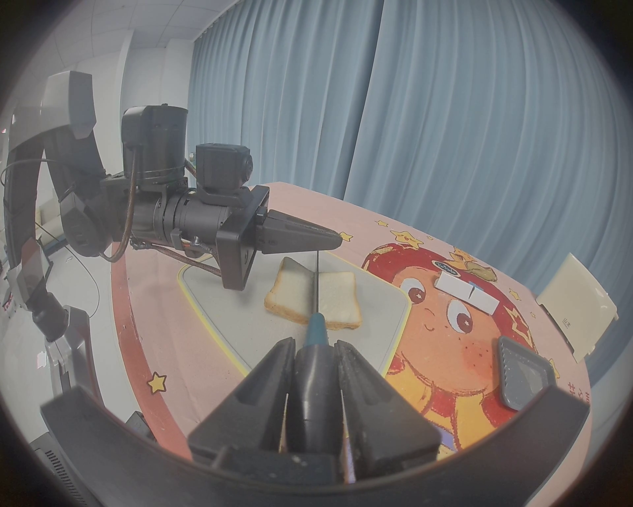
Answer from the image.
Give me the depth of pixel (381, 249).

Approx. 317 mm

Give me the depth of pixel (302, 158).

Approx. 1145 mm

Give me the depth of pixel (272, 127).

Approx. 1177 mm

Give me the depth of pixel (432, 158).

Approx. 686 mm

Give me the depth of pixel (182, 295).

Approx. 163 mm

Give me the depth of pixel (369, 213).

Approx. 483 mm

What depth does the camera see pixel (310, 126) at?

Approx. 1000 mm

